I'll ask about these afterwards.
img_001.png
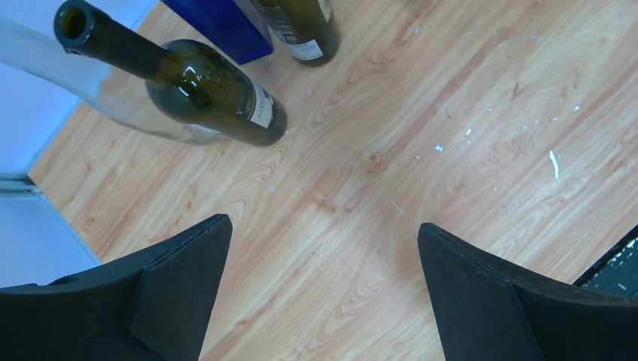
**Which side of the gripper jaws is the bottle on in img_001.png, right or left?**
left

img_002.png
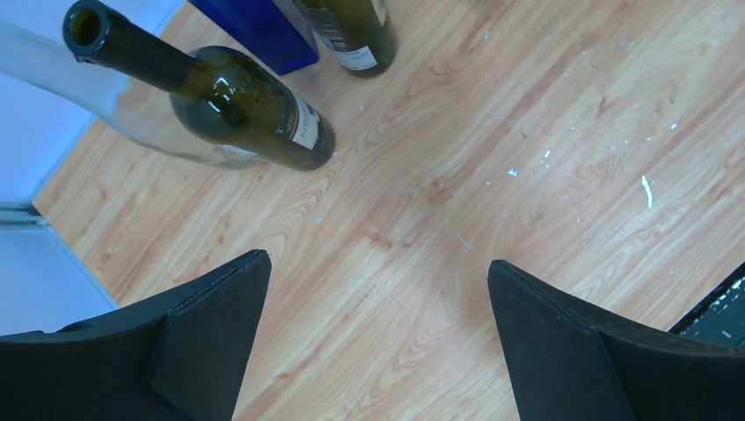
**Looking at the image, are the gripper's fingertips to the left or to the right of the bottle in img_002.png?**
right

